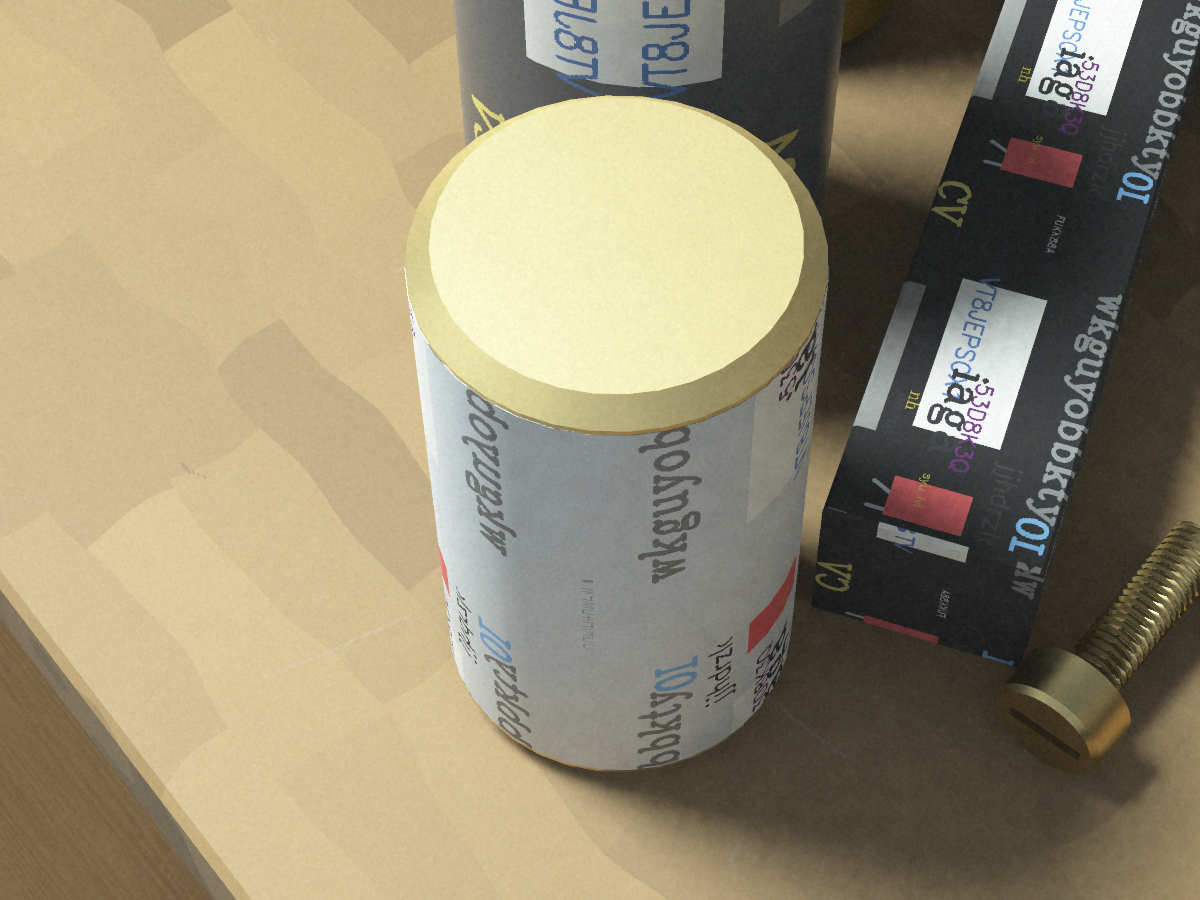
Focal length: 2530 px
[request] From the camera's point of view, is the surface at (842, 523) or the can near (618, 421) farther away? Format: JSON
[reply] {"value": "surface at (842, 523)"}
[request] distance from camera to the surface at (821, 23) in meters? Format: JSON
[reply] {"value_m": 0.450}
[request] please estimate depth for the bolt near (1089, 679)
Measure in meters. Format: JSON
[reply] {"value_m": 0.460}
[request] How far from the camera would you say the surface at (473, 155) is in meters? Format: JSON
[reply] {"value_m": 0.400}
[request] So which is further, the surface at (1053, 805) or the surface at (405, 23)? Format: JSON
[reply] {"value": "surface at (405, 23)"}
